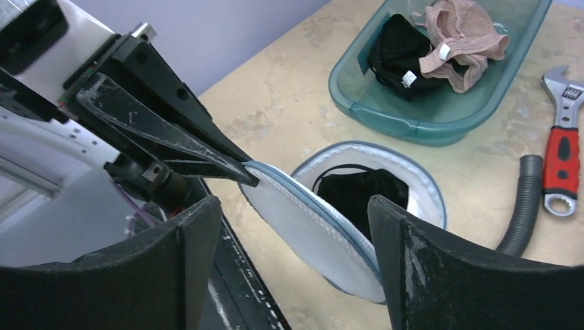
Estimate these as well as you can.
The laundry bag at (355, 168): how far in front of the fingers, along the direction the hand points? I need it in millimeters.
137
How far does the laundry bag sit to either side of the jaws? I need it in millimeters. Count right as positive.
69
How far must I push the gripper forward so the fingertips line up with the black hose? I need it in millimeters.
65
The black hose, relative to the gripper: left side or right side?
right
